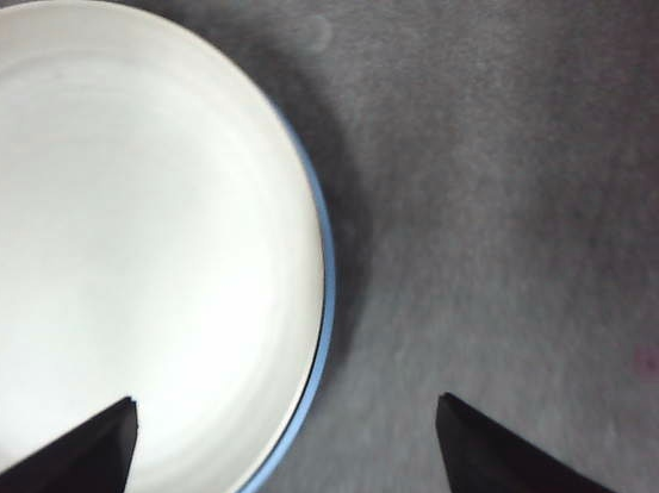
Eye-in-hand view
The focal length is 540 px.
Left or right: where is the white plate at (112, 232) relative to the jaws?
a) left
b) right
a) left
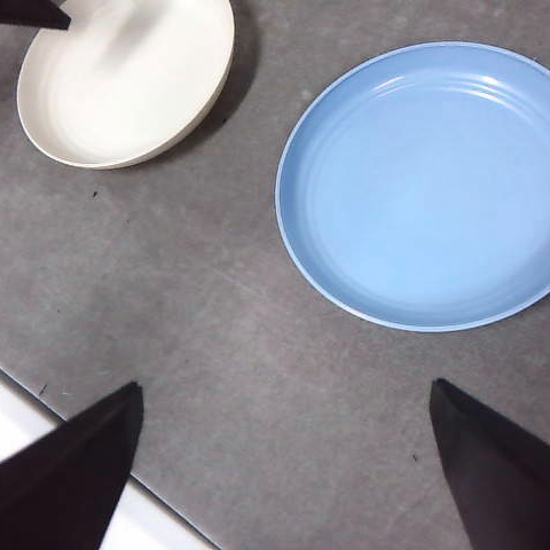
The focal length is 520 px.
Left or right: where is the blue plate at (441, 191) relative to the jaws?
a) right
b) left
a) right
